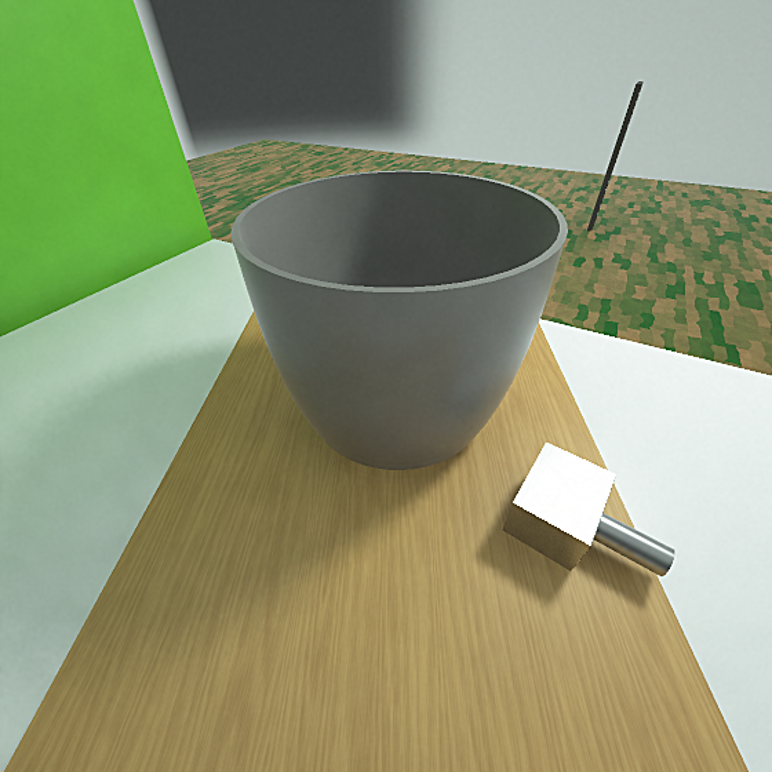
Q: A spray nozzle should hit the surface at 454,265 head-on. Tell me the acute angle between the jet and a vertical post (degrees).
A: 84
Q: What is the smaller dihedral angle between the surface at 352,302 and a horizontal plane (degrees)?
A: 90
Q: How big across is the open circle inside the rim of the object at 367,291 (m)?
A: 0.208
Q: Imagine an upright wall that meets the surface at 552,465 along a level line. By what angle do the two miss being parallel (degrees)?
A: 90
